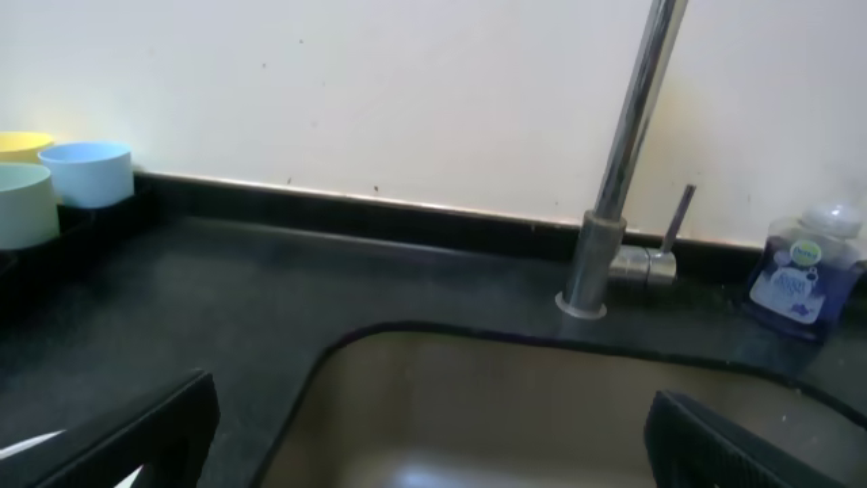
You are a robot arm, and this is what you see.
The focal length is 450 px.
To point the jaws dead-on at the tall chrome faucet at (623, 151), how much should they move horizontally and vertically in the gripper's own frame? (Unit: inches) 6.3 inches right, 1.2 inches down
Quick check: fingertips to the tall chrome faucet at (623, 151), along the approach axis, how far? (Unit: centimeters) 31.2 centimeters
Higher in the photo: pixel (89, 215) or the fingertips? pixel (89, 215)
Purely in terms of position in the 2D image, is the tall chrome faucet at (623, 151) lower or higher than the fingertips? higher
